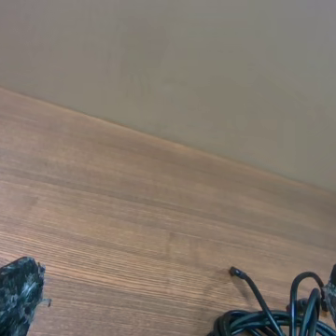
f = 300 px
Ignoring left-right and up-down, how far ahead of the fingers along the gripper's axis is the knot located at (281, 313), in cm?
~13.3cm.
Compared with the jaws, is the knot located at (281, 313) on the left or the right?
Right.
